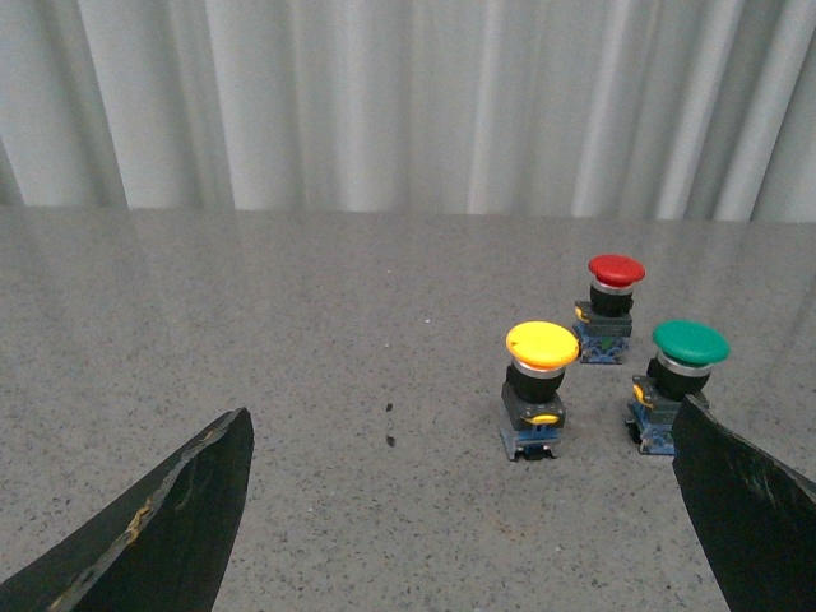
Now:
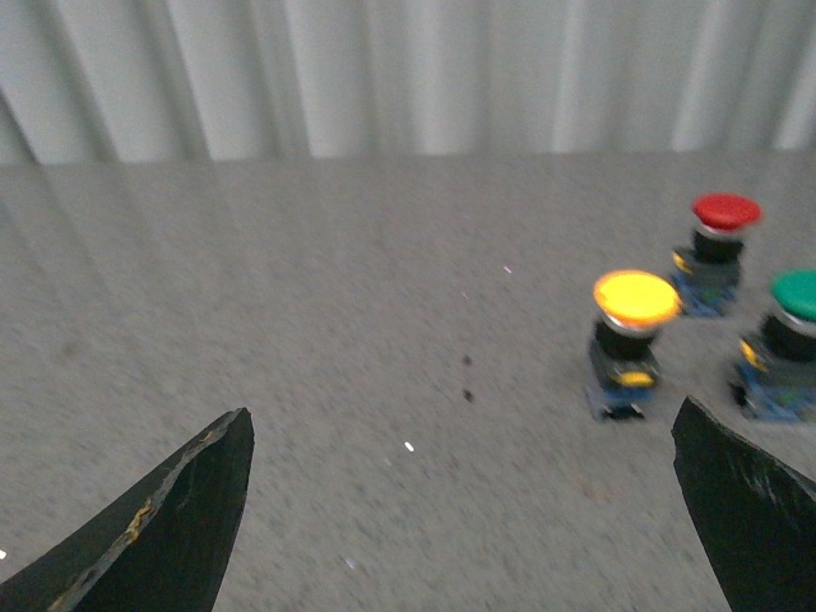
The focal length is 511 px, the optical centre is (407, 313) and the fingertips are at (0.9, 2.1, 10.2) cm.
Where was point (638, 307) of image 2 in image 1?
[545, 352]
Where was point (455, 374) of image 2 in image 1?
[378, 420]
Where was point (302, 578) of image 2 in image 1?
out of view
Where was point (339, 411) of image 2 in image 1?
[261, 460]
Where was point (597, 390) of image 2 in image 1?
[511, 432]
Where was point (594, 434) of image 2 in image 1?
[509, 473]
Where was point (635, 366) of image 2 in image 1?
[544, 408]
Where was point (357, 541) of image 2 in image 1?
[278, 591]
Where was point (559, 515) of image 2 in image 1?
[478, 553]
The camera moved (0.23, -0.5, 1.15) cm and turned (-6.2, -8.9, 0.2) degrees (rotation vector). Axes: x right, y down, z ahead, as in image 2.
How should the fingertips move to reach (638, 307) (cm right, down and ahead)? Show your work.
In image 1: (545, 352)
Lens distortion: small, but the shift is too small to rely on once the turn is undone
Estimated depth ≈ 23.9 cm
Right of the camera = (x - centre x) * depth / focal length = (638 - 407) * 23.9 / 511 = 10.8 cm
Down from the camera = (y - centre y) * depth / focal length = (307 - 313) * 23.9 / 511 = -0.3 cm
From the fingertips = (right, down, depth) - fingertips = (10.8, -0.3, 23.9) - (0.9, 2.1, 10.2) = (9.9, -2.4, 13.7) cm
If I closed now, would that point be between the fingertips? no
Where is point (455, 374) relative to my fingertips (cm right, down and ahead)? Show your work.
In image 1: (378, 420)
Lens distortion: small, but the shift is too small to rely on once the turn is undone
Estimated depth ≈ 31.8 cm
Right of the camera = (x - centre x) * depth / focal length = (455 - 407) * 31.8 / 511 = 3.0 cm
Down from the camera = (y - centre y) * depth / focal length = (374 - 313) * 31.8 / 511 = 3.8 cm
From the fingertips = (right, down, depth) - fingertips = (3.0, 3.8, 31.8) - (0.9, 2.1, 10.2) = (2.1, 1.7, 21.6) cm
If I closed now, would that point be between the fingertips? no
